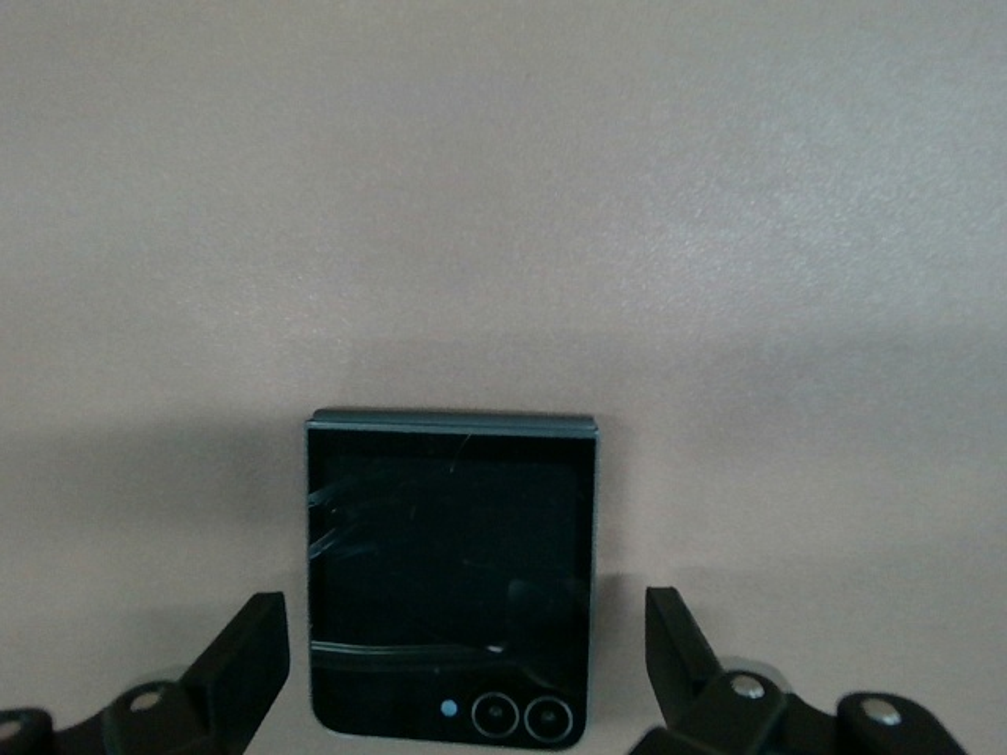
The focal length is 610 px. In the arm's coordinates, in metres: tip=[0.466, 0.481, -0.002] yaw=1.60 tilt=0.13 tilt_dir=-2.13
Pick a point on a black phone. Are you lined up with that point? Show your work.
Black phone: at (449, 574)
Where the gripper would land: (466, 601)
Offset right in the image ~ -0.002 m
Offset up in the image ~ 0.013 m
Image right, in the arm's axes = (cos(yaw), sin(yaw)) = (cos(1.60), sin(1.60)) = (-0.029, 1.000)
Image up, in the arm's axes = (-sin(yaw), cos(yaw)) = (-1.000, -0.029)
Move = offset right * image right + offset up * image up = -0.002 * (-0.029, 1.000) + 0.013 * (-1.000, -0.029) = (-0.013, -0.002) m
Goal = tip + move = (0.466, 0.481) + (-0.013, -0.002) = (0.453, 0.479) m
Distance to move = sqrt((-0.013)**2 + (-0.002)**2) = 0.013 m
Lined up (within 0.02 m)? 0.013 < 0.02, so yes
